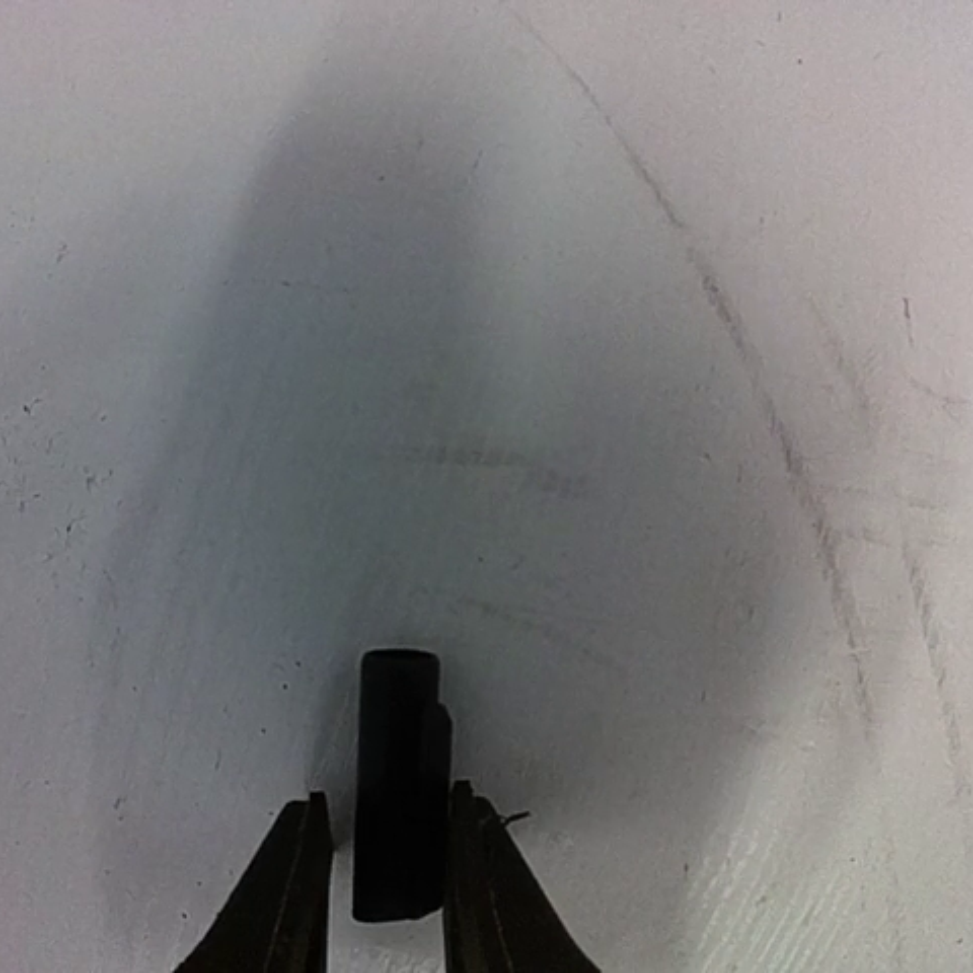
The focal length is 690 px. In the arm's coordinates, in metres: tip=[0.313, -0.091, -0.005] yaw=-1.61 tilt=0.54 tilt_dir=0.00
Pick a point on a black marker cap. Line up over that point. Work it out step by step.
Black marker cap: at (400, 771)
Where the gripper would land: (396, 823)
Error right in the picture ≈ 0.001 m
Error up in the picture ≈ 0.010 m
Picture right, in the arm's axes = (cos(yaw), sin(yaw)) = (cos(-1.61), sin(-1.61)) = (-0.039, -0.999)
Picture up, in the arm's axes = (-sin(yaw), cos(yaw)) = (0.999, -0.039)
Move = error right × picture right + error up × picture up = 0.001 × (-0.039, -0.999) + 0.010 × (0.999, -0.039) = (0.010, -0.001) m
Goal = tip + move = (0.313, -0.091) + (0.010, -0.001) = (0.323, -0.092) m
Distance to move = √(0.010² + (-0.001)²) = 0.010 m
Lined up already (within 0.02 m)? 0.010 < 0.02, so yes
